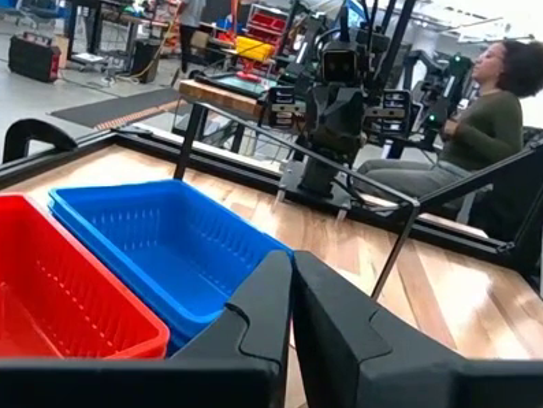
viewer distance to the surface at (343, 88) (cm) = 59.1
distant one of the surface at (338, 192), the surface at (183, 206) = surface at (338, 192)
camera range to the surface at (171, 197) (cm) = 36.3
front-most of the surface at (186, 259), the surface at (115, 330) = surface at (115, 330)
Distance (the surface at (343, 88), the surface at (186, 259)) (cm) = 34.4
the surface at (256, 106) depth value (cm) = 178.9
3D distance between the surface at (338, 192) and the surface at (171, 197) (cm) = 47.0
